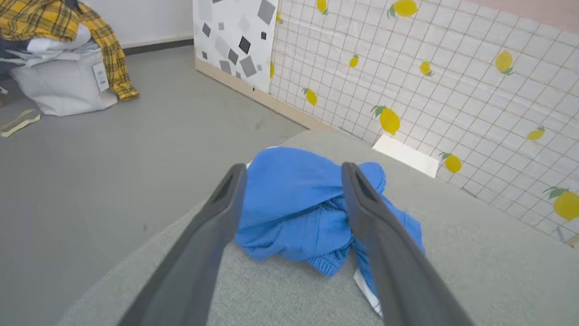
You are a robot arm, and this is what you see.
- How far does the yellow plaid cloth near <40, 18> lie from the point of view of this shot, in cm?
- 68.0 centimeters
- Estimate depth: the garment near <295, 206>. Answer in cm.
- 23.4 centimeters
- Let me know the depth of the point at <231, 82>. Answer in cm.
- 128.4 centimeters
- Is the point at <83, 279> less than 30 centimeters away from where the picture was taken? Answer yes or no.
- no
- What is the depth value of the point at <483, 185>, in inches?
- 32.2 inches
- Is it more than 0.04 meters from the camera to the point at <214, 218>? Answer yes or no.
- yes
